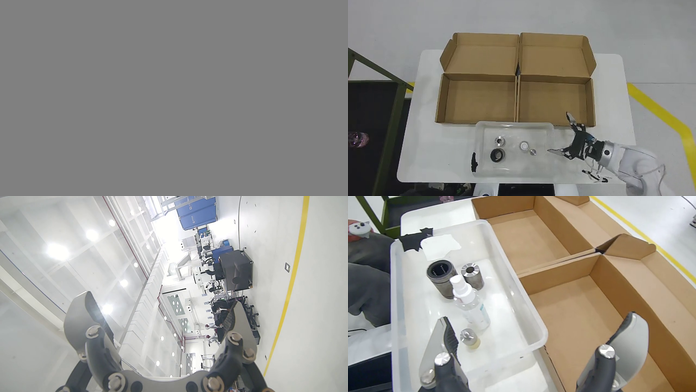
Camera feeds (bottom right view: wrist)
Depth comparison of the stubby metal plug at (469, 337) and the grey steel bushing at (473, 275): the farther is the grey steel bushing.
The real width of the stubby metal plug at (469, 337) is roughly one inch.
